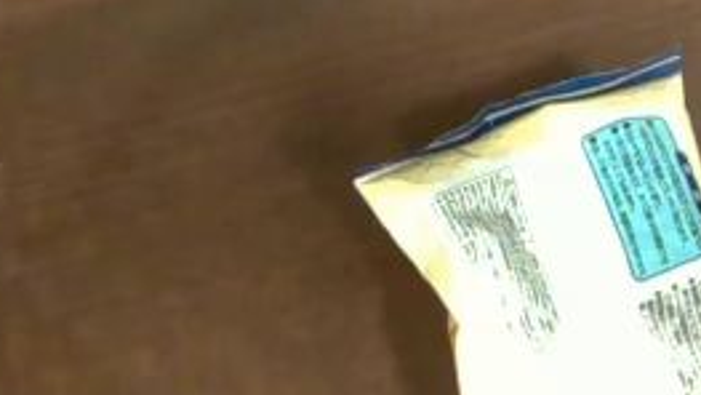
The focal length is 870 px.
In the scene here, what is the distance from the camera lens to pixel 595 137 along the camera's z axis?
0.334 metres

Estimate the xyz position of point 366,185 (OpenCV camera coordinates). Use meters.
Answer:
(0.006, -0.005, 0.339)

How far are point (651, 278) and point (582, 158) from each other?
5.1 cm

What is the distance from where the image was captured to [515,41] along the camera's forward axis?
396 mm

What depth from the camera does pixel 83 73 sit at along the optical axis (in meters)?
0.412

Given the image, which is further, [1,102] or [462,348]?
[1,102]

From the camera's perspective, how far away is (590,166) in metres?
0.331

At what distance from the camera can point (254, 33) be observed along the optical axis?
410 mm

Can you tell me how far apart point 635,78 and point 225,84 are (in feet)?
0.592

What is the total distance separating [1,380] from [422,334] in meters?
0.182

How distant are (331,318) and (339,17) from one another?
143 mm

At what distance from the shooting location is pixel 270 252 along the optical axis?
0.376 metres

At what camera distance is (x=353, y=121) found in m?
0.391

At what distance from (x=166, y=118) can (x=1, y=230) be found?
0.301 ft

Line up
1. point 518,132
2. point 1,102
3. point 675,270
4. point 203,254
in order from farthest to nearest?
point 1,102 → point 203,254 → point 518,132 → point 675,270

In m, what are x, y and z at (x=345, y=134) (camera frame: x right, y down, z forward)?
(-0.003, -0.028, 0.390)

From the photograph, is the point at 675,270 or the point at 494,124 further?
the point at 494,124

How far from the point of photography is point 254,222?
38.1 cm

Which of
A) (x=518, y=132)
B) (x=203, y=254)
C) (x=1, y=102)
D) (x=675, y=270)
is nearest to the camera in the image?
(x=675, y=270)

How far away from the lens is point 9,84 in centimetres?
41.4

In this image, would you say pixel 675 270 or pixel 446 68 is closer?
pixel 675 270

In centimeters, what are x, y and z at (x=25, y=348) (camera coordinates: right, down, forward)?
(-14.3, 6.6, 37.3)

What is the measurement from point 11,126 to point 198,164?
0.315 ft
